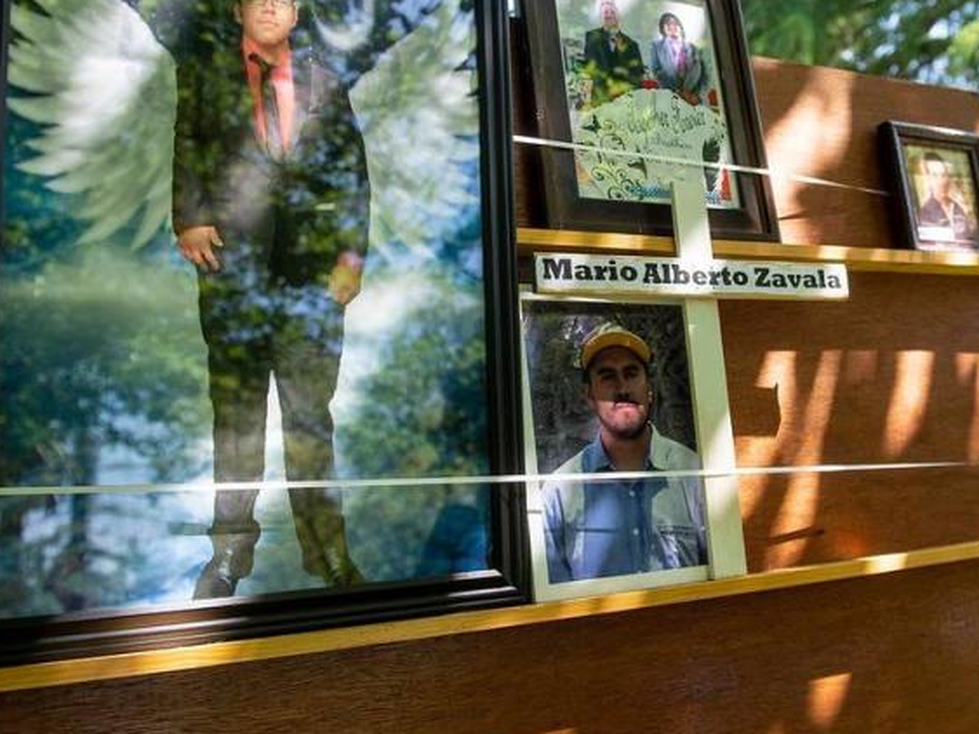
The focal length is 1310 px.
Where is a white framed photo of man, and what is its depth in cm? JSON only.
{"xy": [612, 449], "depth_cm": 146.2}
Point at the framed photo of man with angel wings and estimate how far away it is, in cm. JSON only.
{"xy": [226, 270], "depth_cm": 126.4}
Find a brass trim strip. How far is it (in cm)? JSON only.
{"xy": [399, 633], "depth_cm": 126.4}
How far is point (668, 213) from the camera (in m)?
1.56
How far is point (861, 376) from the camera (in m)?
1.72
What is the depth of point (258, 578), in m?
1.22
